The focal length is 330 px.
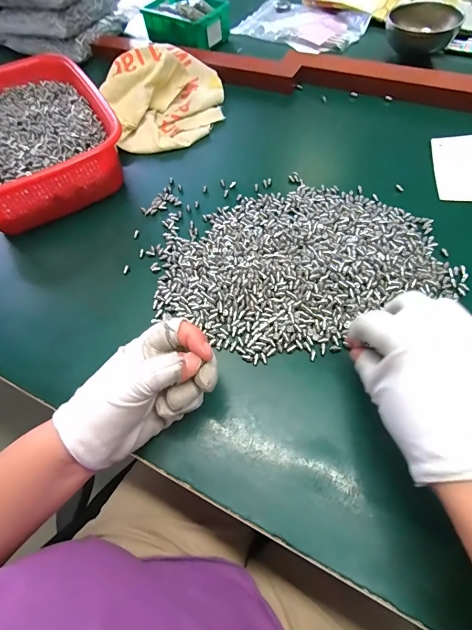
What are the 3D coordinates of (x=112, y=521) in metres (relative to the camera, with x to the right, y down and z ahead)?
(-0.151, 0.252, 0.401)

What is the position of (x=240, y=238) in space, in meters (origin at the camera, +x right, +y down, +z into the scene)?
(0.004, -0.084, 0.361)

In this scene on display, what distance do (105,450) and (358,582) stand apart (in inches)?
7.42

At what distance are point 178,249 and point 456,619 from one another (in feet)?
1.200

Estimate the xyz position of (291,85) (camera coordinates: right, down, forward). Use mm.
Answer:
(87, -362, 520)

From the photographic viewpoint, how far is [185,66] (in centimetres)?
52.6

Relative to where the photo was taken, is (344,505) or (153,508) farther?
(153,508)

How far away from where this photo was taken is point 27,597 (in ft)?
0.655

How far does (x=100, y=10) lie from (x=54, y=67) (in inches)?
9.99

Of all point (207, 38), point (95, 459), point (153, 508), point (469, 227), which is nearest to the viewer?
point (95, 459)

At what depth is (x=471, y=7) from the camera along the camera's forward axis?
59.8 centimetres

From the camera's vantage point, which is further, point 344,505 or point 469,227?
point 469,227

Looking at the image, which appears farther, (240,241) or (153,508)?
(153,508)

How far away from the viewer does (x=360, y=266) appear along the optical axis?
321 millimetres

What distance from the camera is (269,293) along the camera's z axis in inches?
12.81

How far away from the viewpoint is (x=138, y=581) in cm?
24.5

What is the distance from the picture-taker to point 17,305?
37.6cm

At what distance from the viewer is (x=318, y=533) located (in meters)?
0.230

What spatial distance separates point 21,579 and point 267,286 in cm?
28.5

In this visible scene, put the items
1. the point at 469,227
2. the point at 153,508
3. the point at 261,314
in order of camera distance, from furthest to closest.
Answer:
the point at 153,508, the point at 469,227, the point at 261,314

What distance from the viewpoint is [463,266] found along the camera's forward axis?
32.7cm

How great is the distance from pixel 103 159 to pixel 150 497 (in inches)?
16.12

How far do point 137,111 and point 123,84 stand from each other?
0.134 ft
